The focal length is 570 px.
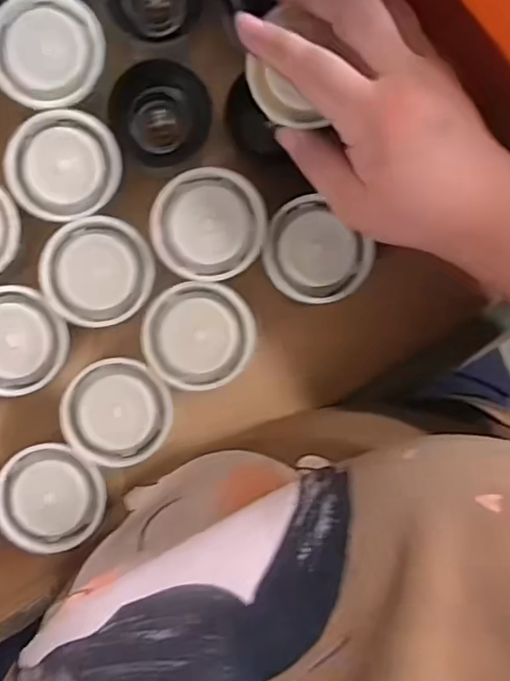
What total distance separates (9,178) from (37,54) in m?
0.071

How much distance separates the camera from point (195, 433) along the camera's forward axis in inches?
14.82

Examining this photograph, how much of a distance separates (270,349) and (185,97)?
0.169 meters

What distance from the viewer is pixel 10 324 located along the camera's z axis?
1.040 feet

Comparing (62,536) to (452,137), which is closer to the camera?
(452,137)

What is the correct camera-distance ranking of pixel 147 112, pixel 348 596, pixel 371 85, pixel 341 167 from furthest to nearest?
pixel 147 112 → pixel 341 167 → pixel 371 85 → pixel 348 596

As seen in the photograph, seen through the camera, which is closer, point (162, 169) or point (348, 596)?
point (348, 596)

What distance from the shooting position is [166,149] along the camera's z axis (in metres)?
0.357

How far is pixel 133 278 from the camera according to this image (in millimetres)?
330

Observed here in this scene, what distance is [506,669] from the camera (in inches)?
7.15

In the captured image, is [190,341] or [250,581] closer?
[250,581]

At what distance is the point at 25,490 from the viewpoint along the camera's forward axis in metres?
0.324

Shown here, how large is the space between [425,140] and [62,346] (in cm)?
21.9

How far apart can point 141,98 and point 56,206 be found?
0.285ft

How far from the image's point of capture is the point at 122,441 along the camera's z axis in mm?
332

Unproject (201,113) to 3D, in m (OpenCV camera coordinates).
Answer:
(-0.035, -0.142, 0.358)

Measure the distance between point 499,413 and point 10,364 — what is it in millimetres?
355

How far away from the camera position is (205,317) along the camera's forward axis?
33.0 cm

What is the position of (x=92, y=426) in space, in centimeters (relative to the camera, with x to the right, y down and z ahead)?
(-9.6, 5.0, 32.8)

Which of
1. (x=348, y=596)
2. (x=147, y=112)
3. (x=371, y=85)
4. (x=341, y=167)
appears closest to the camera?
(x=348, y=596)

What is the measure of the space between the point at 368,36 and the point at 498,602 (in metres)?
0.245

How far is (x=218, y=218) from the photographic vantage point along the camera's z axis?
33.2 centimetres

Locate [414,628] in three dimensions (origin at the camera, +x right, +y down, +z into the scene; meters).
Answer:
(0.051, 0.094, 0.196)
